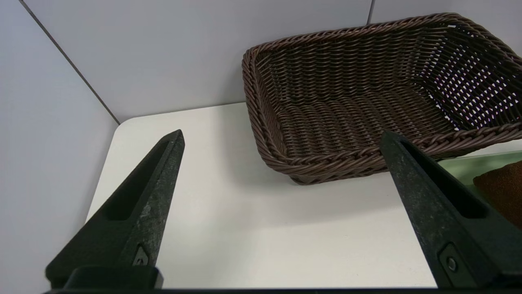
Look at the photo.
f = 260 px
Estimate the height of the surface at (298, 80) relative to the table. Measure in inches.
1.9 inches
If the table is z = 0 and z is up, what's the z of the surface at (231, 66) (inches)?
2.8 inches
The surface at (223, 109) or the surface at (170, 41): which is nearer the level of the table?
The surface at (223, 109)
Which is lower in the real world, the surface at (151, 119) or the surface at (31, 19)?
The surface at (151, 119)
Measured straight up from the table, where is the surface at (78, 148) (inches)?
1.8 inches
